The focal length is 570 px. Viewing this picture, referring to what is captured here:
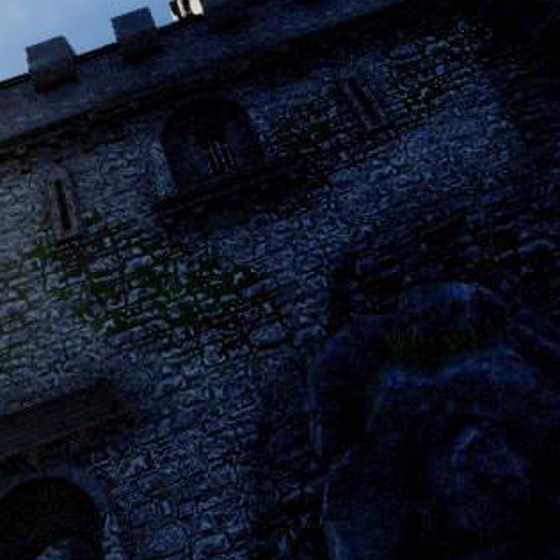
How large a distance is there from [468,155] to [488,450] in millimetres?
9556

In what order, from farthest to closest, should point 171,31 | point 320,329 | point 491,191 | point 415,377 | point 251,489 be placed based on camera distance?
point 171,31
point 491,191
point 320,329
point 251,489
point 415,377

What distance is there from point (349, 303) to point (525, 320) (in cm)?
391

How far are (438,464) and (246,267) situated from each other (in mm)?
7551

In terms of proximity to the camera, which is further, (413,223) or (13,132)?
(13,132)

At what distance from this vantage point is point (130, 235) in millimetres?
15475

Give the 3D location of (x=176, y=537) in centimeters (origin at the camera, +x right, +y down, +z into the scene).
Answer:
(-217, 529, 1206)

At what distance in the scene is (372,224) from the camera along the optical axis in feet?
48.8

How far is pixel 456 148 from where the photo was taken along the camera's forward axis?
15678mm

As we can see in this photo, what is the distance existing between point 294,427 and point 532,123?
1041 centimetres

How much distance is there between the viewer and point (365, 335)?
1105 cm

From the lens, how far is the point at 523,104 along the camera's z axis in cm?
1595

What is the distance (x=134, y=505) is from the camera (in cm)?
1240

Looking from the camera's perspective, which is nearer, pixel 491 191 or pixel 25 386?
pixel 25 386

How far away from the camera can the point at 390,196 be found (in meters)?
15.2

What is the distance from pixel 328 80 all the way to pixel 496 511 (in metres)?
13.2

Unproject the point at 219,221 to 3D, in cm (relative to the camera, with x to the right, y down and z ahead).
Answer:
(-168, -165, 1539)

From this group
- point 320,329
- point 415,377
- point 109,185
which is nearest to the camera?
point 415,377

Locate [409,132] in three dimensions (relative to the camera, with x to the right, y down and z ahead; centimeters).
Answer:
(364, -423, 1608)

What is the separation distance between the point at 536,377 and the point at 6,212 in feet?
47.4

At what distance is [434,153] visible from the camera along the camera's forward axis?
15672 millimetres

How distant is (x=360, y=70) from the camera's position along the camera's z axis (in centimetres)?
1732

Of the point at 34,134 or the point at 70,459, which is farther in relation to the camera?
the point at 34,134
